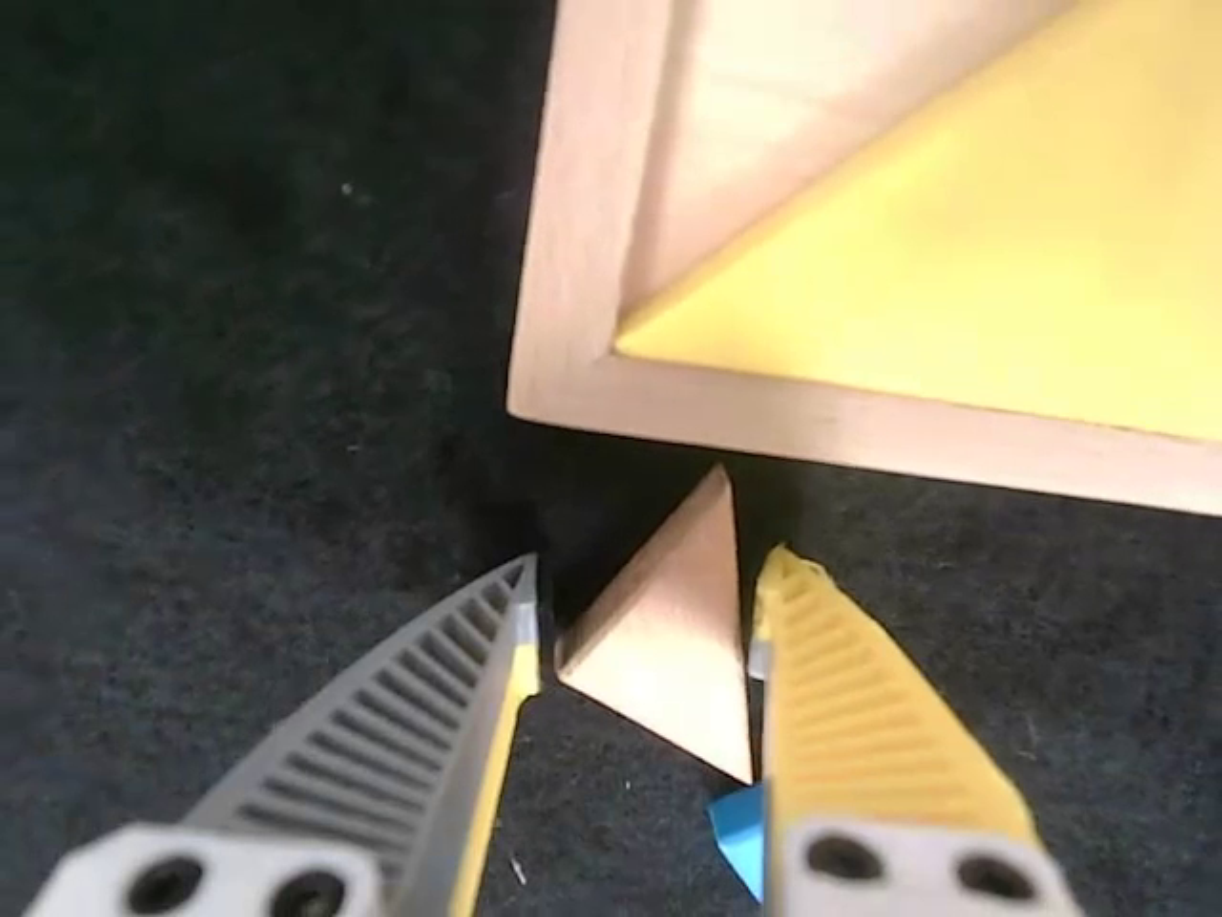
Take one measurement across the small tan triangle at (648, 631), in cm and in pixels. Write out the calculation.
Physical size ≈ 2.3 cm
Edges: (564, 637), (738, 625)
Apparent size = sqrt((738 - 564)^2 + (637 - 625)^2) = 174 px
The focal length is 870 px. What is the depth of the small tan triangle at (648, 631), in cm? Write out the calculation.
Depth = focal length * physical size / apparent size = 870 * 2.3 / 174 = 11.5 cm
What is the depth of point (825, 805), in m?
0.079
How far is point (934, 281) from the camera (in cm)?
9.2
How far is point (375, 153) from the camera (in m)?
0.088
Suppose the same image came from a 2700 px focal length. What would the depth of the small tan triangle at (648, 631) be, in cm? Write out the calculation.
Depth = focal length * physical size / apparent size = 2700 * 2.3 / 174 = 35.7 cm
